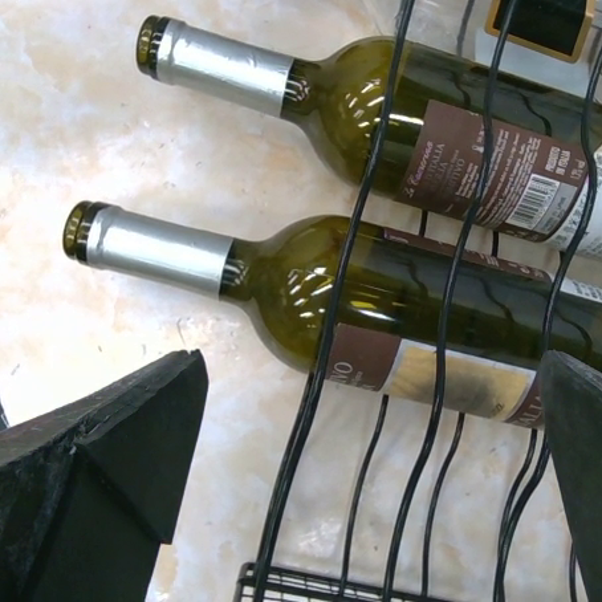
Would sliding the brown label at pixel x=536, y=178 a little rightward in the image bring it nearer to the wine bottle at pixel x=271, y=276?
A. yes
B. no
B
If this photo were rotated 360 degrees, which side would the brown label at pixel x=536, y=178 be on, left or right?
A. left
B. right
B
